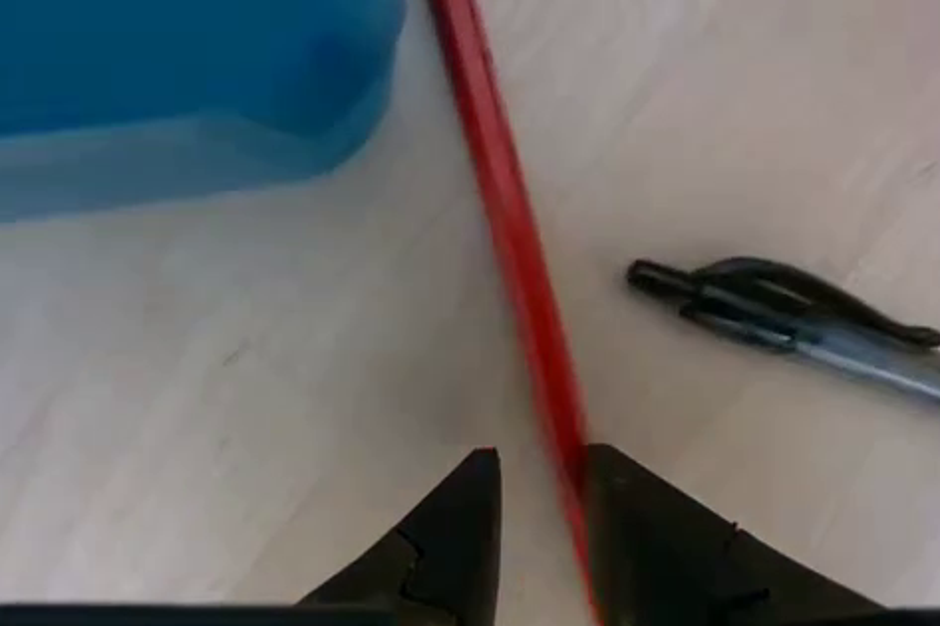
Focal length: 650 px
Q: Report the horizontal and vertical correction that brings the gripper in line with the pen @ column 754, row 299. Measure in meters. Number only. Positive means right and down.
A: [+0.036, -0.030]
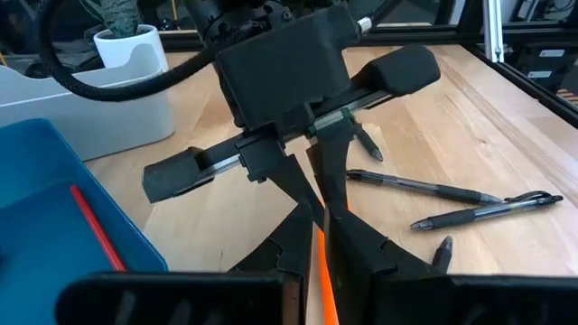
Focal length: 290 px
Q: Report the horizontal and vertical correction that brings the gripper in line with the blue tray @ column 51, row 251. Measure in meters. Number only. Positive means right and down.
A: [-0.204, +0.089]
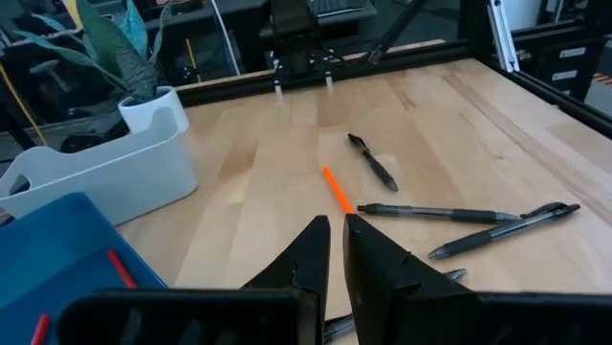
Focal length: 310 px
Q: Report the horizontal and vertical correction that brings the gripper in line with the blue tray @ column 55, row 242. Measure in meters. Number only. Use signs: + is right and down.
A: [-0.268, +0.115]
